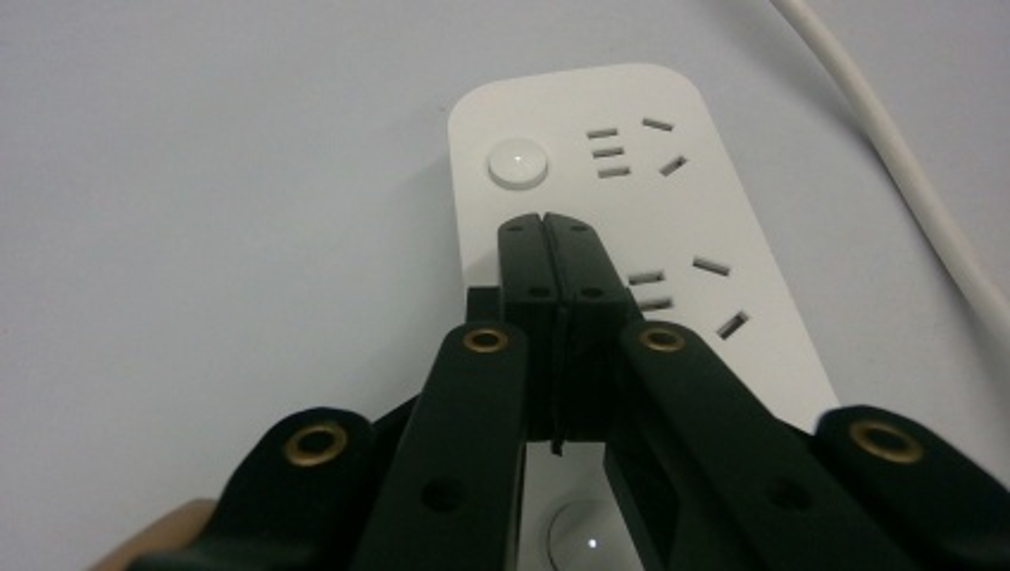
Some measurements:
The Euclidean distance from the power strip near (665, 215) to the round switch button near (518, 165) measures 0.04 meters.
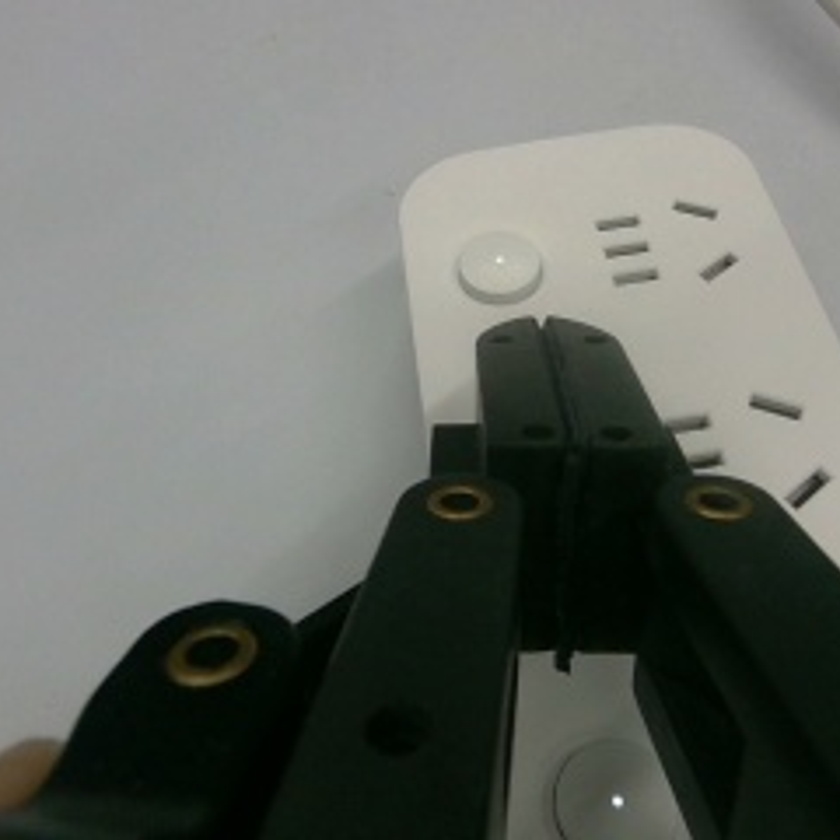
The Euclidean distance from the white power strip near (656, 334) to the white round button near (502, 271) measures 0.03 meters.
